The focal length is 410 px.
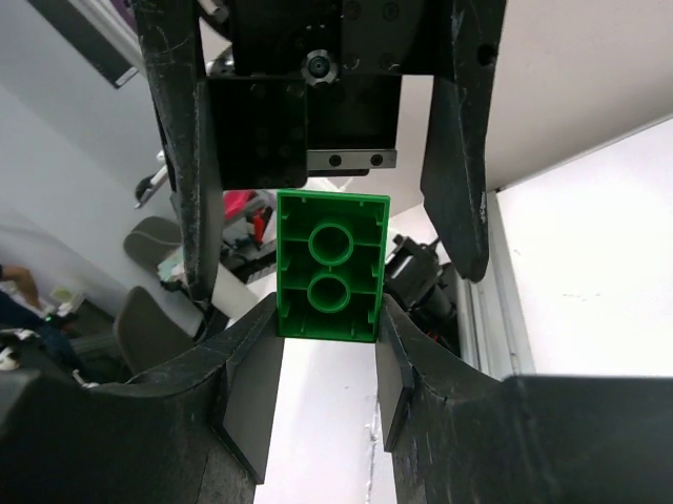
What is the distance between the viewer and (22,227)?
2.325 metres

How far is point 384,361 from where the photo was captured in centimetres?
11.4

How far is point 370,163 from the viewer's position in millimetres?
197

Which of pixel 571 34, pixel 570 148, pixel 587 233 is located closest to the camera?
pixel 587 233

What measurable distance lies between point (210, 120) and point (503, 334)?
49.4 centimetres

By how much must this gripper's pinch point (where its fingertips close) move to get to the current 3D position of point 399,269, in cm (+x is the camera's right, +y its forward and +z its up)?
(7.2, 36.4, -0.6)

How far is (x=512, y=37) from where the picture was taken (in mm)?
608

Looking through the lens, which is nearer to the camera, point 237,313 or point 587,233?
point 587,233

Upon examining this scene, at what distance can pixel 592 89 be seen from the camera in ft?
2.100

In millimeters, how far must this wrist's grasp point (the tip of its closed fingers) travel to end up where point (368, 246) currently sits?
35

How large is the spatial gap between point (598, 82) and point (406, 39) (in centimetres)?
62.0

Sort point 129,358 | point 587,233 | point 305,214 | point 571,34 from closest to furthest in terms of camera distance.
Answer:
point 305,214 → point 587,233 → point 571,34 → point 129,358

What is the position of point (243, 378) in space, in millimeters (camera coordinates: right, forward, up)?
(-22, 87, -28)

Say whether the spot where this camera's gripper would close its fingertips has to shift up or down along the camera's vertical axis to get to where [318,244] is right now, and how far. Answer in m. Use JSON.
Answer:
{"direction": "up", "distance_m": 0.021}

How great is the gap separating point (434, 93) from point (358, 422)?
20.29 inches

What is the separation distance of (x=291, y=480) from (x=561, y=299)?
1.442 feet

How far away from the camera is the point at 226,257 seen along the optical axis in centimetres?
284.4

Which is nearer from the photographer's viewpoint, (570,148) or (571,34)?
(571,34)

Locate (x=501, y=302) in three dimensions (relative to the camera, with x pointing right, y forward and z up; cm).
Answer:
(21.5, 56.9, -7.5)

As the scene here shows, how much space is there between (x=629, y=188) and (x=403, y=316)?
1.929 feet

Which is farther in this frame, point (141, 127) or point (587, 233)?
point (141, 127)

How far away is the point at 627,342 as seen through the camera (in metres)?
0.430

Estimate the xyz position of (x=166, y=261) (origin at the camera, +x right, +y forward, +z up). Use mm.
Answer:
(-1171, 2690, -85)

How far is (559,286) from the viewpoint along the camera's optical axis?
1.727ft

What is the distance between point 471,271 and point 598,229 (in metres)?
0.505

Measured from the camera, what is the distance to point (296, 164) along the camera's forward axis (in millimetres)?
182

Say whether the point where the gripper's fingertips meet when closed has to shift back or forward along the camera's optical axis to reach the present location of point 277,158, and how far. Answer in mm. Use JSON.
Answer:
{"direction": "forward", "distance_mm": 31}
